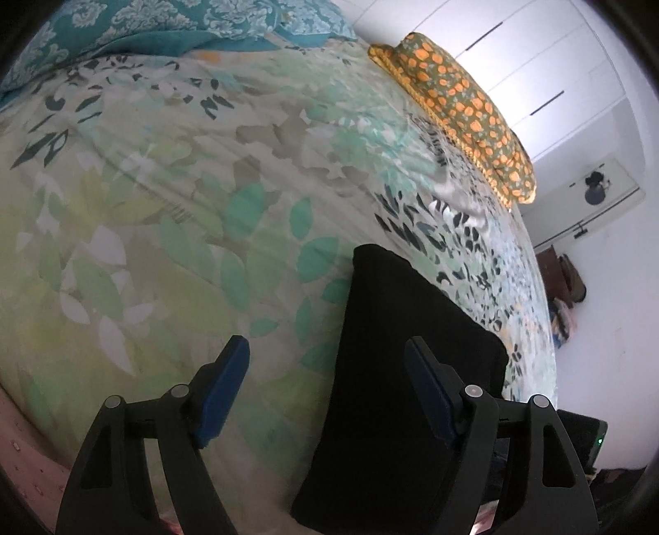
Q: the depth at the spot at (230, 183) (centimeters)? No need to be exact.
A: 21 cm
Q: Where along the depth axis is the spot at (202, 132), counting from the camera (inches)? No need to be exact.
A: 8 in
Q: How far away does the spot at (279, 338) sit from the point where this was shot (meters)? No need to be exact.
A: 0.17 m
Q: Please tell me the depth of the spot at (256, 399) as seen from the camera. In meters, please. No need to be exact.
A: 0.14 m
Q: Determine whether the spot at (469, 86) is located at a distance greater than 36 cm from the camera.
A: Yes
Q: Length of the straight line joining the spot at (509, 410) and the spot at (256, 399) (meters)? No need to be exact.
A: 0.14 m
